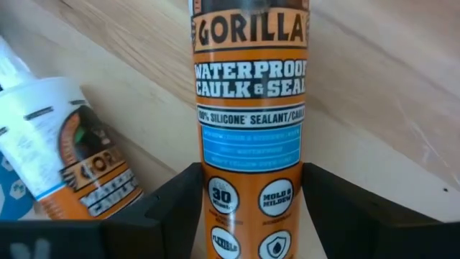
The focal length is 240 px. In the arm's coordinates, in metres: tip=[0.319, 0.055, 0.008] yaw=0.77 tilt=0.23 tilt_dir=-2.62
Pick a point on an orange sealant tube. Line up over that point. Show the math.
Orange sealant tube: pixel (250, 137)
Where the gripper would land: (253, 170)
Error right in the image ≈ 0.000 m
Error up in the image ≈ 0.023 m
Image right, in the arm's axes = (cos(yaw), sin(yaw)) = (cos(0.77), sin(0.77)) = (0.718, 0.696)
Image up, in the arm's axes = (-sin(yaw), cos(yaw)) = (-0.696, 0.718)
Move = error right × image right + error up × image up = 0.000 × (0.718, 0.696) + 0.023 × (-0.696, 0.718) = (-0.016, 0.017) m
New position = tip + move = (0.319, 0.055) + (-0.016, 0.017) = (0.303, 0.072) m
Distance to move = √((-0.016)² + 0.017²) = 0.023 m
Lined up to begin with (within 0.02 m)? 0.023 ≥ 0.02, so no
